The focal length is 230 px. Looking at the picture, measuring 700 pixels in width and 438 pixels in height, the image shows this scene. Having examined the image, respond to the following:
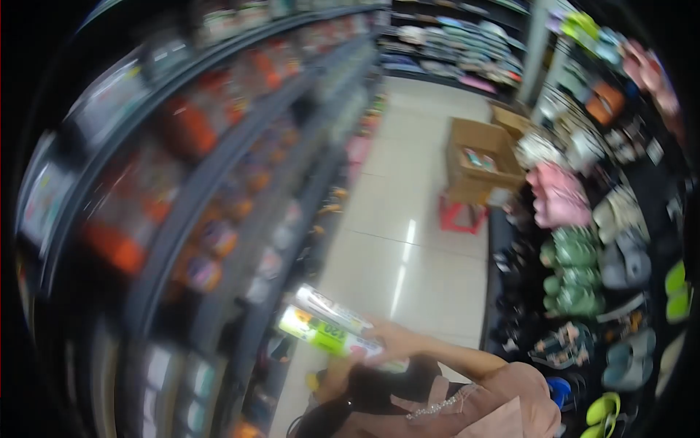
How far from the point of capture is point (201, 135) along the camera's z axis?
454mm

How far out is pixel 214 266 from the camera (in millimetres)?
610

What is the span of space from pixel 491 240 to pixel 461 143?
74.6 centimetres

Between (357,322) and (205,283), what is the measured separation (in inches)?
19.45

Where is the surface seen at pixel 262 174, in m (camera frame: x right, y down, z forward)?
(-0.360, -0.206, 0.776)

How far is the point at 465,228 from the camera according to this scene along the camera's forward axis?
156.9 centimetres

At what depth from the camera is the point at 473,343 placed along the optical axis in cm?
118.1

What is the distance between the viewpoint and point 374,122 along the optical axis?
1974 mm

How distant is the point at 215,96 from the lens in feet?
1.53

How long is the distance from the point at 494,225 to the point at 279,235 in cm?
150.9

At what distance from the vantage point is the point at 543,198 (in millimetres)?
928

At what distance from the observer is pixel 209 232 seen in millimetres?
574

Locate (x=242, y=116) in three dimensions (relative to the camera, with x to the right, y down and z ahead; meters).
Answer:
(-0.372, -0.363, 0.587)

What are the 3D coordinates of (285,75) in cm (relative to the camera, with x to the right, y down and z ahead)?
(-26.8, -57.6, 66.0)

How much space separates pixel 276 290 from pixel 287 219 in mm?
346

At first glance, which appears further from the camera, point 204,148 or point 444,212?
point 444,212

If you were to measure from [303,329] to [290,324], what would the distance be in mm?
25

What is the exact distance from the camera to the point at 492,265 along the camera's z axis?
1.32 metres

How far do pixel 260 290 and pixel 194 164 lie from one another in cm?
60.1
